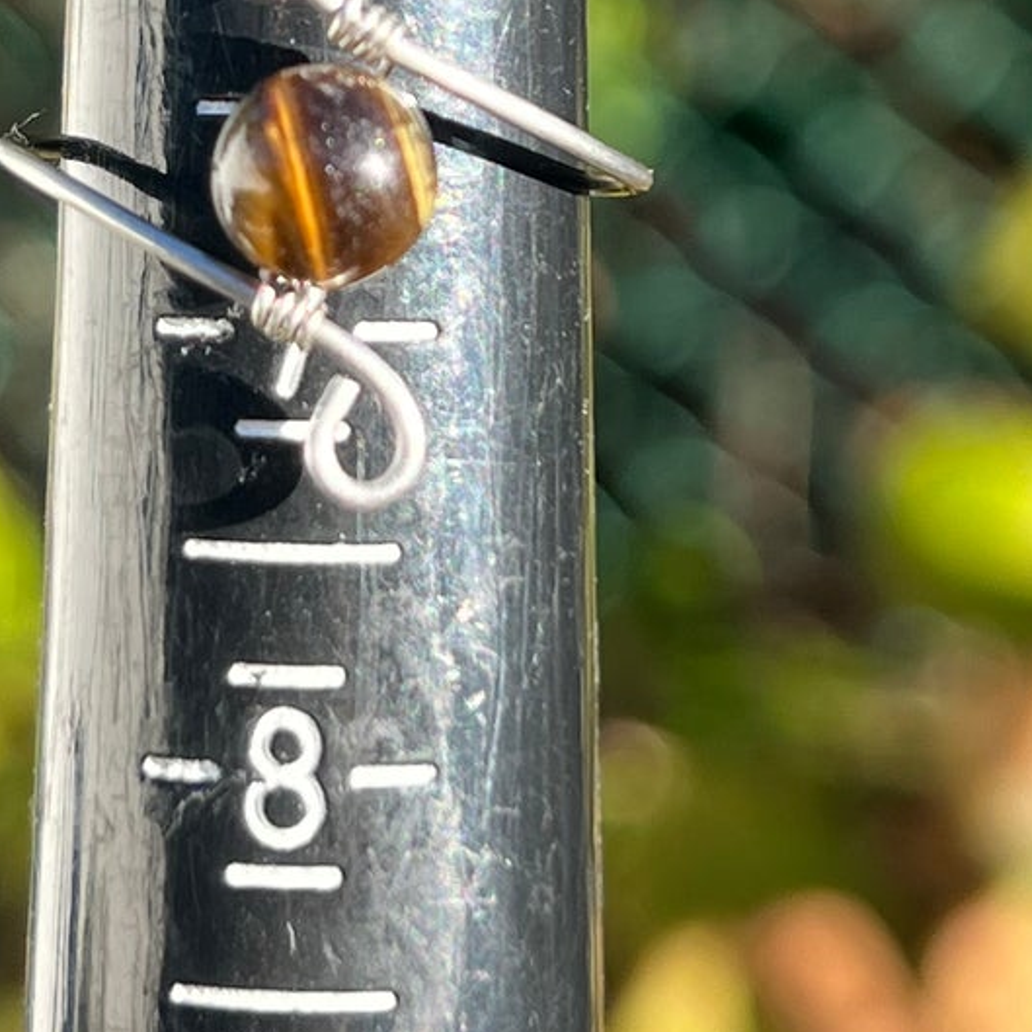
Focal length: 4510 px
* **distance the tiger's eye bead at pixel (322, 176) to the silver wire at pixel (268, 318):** 0.006 metres
